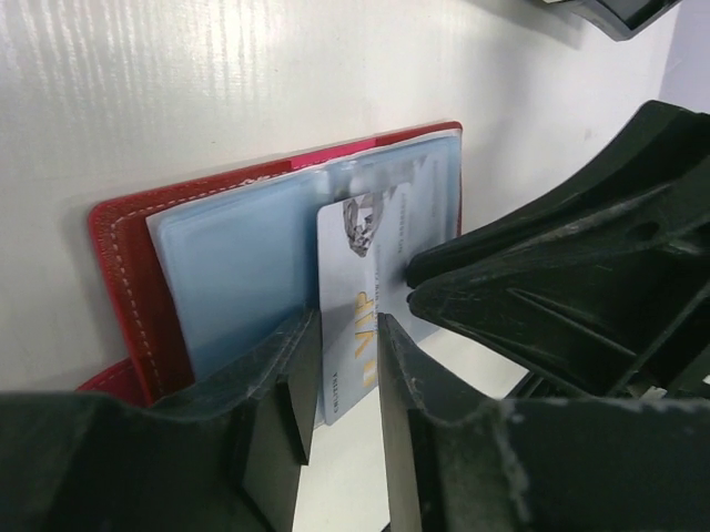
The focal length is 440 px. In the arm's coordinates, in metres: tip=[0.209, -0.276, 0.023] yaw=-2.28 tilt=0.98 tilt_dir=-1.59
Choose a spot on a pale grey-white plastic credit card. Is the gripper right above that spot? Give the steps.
Pale grey-white plastic credit card: at (361, 266)
Spot straight below the gripper: (333, 312)
Offset right in the picture ≈ 0.014 m
Offset up in the picture ≈ 0.013 m
Picture right, in the arm's axes = (cos(yaw), sin(yaw)) = (cos(-2.28), sin(-2.28)) = (-0.651, -0.759)
Picture up, in the arm's axes = (-sin(yaw), cos(yaw)) = (0.759, -0.651)
Move = offset right × picture right + offset up × picture up = 0.014 × (-0.651, -0.759) + 0.013 × (0.759, -0.651) = (0.001, -0.019) m
Goal = tip + move = (0.209, -0.276) + (0.001, -0.019) = (0.210, -0.295) m
Distance to move = √(0.001² + (-0.019)²) = 0.019 m
Lined up (within 0.02 m)? 0.019 < 0.02, so yes
